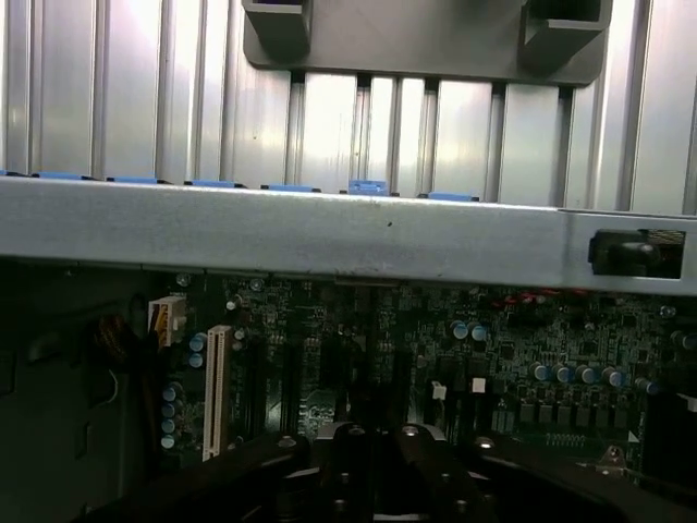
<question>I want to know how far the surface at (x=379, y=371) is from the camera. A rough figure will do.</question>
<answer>241mm</answer>
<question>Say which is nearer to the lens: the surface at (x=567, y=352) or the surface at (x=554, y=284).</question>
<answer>The surface at (x=554, y=284)</answer>
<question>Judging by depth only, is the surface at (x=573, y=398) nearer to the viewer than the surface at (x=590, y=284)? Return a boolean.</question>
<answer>False</answer>
